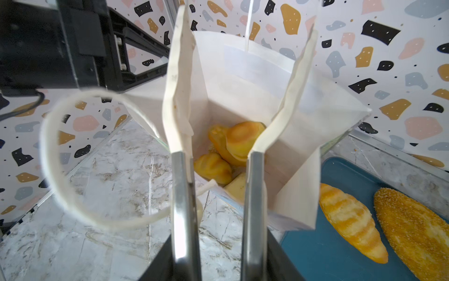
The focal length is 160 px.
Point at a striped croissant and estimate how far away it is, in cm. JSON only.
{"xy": [352, 221], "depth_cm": 27.6}
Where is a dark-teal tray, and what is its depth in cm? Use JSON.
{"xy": [328, 255], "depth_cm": 29.5}
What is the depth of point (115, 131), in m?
0.543
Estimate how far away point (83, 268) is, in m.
0.330
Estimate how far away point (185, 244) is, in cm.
6.1
